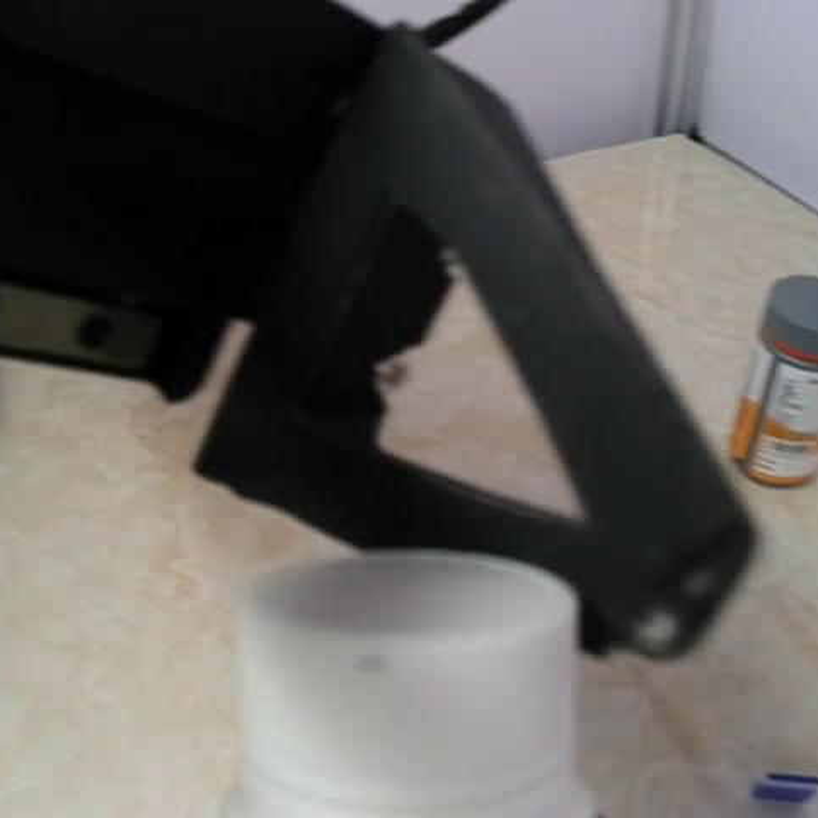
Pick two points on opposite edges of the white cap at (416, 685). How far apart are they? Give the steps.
True span ≈ 2.4 cm
Edge pixels: (241, 685), (573, 685)
Span in pixels = 573 - 241 = 332 px
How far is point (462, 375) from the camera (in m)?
0.542
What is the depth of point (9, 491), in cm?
47.8
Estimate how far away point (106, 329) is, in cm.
12.2
